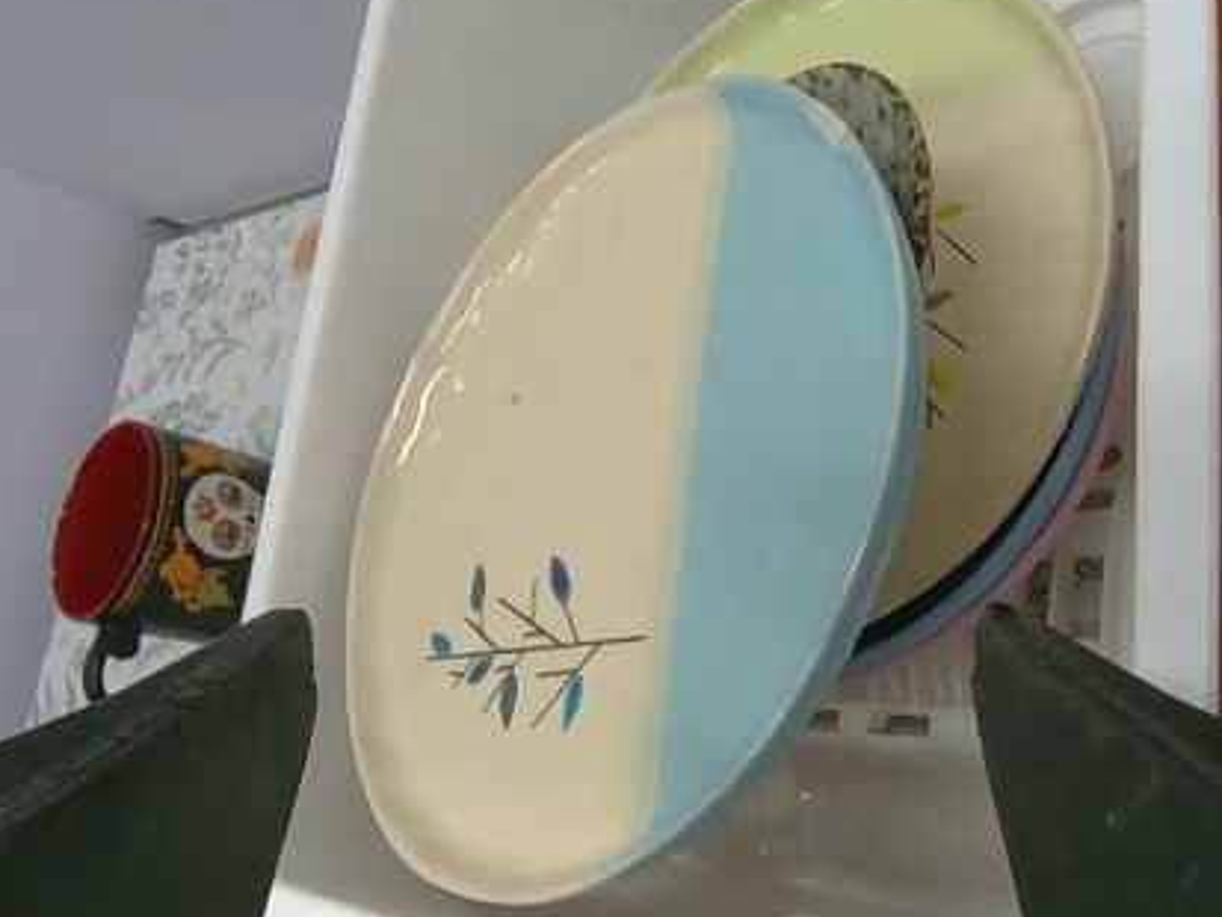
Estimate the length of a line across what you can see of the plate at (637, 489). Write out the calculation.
True span ≈ 19.4 cm
Edge pixels: (470, 895), (800, 97)
Span in pixels = sqrt((800 - 470)^2 + (895 - 97)^2) = 864 px
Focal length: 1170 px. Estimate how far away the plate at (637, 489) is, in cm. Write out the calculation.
Distance = focal length * true span / span in pixels = 1170 * 19.4 / 864 = 26.3 cm
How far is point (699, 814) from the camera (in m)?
0.221
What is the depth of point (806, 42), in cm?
35.8
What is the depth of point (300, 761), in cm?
14.4
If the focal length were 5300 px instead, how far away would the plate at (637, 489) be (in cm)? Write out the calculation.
Distance = focal length * true span / span in pixels = 5300 * 19.4 / 864 = 119.0 cm
